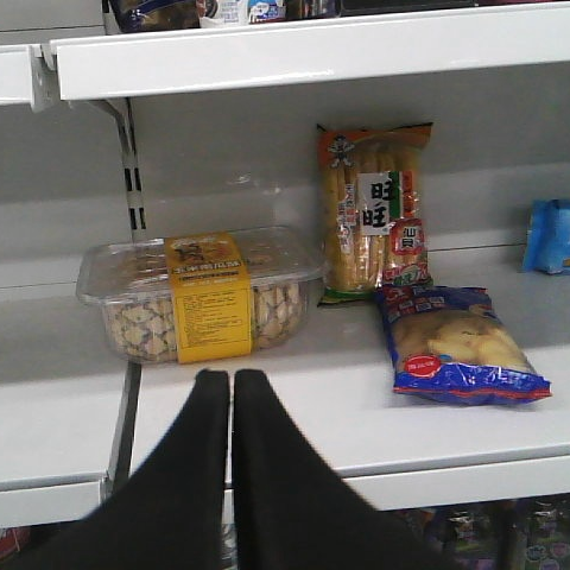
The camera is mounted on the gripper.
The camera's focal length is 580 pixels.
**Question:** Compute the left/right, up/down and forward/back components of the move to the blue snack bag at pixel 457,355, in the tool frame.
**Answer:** You'd move 18.6 cm right, 16.9 cm down and 32.1 cm forward.

